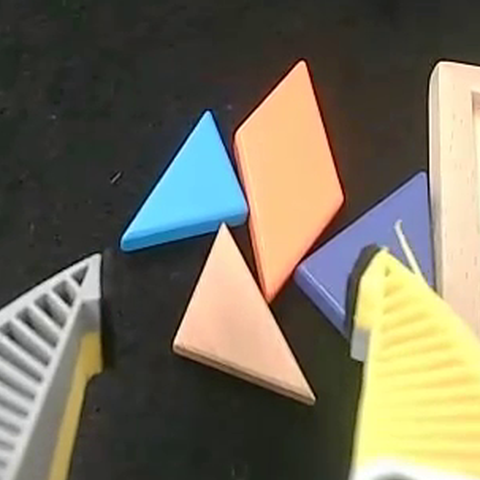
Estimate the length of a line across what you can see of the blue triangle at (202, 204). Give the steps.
True size ~ 2.3 cm
Endpoints: (160, 176), (235, 226)
Size in the image = sqrt((235 - 160)**2 + (226 - 176)**2) = 90 px
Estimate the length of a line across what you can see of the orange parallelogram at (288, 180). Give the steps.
True size ~ 2.5 cm
Endpoints: (244, 189), (335, 171)
Size in the image = sqrt((335 - 244)**2 + (189 - 171)**2) = 93 px
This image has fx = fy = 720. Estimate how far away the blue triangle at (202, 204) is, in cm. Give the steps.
Distance from the camera = focal length * true size / size in the image = 720 * 2.3 / 90 = 18.4 cm
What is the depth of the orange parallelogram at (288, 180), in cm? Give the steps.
Distance from the camera = focal length * true size / size in the image = 720 * 2.5 / 93 = 19.4 cm
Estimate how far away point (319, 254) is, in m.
0.181
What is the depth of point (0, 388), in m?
0.094
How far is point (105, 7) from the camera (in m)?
0.231
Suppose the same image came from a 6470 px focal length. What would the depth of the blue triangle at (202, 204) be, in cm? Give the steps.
Distance from the camera = focal length * true size / size in the image = 6470 * 2.3 / 90 = 165.3 cm
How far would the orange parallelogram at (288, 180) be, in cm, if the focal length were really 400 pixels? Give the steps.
Distance from the camera = focal length * true size / size in the image = 400 * 2.5 / 93 = 10.8 cm
